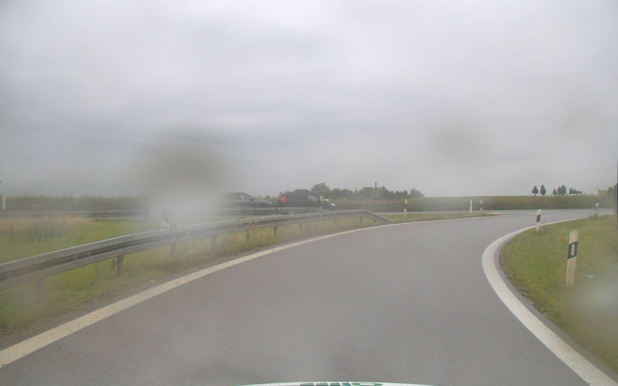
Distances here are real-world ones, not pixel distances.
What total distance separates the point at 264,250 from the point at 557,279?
21.7 ft

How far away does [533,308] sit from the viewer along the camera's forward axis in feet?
23.7

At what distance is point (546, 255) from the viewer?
1280cm

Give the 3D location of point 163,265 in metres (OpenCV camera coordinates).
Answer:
(-2.80, 1.33, 9.62)

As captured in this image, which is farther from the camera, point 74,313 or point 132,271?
point 132,271

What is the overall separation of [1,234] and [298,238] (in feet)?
28.6

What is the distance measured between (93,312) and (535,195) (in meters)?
57.5

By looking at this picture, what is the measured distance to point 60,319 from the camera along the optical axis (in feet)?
18.9

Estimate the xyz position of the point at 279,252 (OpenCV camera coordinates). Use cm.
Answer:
(-83, 144, 1245)

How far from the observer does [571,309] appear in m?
7.20

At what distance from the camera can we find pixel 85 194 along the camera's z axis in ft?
133

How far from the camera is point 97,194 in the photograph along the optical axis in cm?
4068

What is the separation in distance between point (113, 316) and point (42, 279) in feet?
4.38

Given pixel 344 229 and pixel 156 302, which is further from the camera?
pixel 344 229

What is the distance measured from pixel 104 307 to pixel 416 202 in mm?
44685

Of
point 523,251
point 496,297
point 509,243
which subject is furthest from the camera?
point 509,243

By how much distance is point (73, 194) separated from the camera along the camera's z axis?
1577 inches

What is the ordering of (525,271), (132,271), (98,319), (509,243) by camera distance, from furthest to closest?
(509,243)
(525,271)
(132,271)
(98,319)

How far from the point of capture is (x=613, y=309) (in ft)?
23.0

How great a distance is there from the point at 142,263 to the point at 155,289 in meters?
1.98

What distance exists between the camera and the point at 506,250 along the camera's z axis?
569 inches

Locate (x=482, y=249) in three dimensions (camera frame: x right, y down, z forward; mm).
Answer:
(4776, 1622, 14744)

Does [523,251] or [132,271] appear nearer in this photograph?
[132,271]
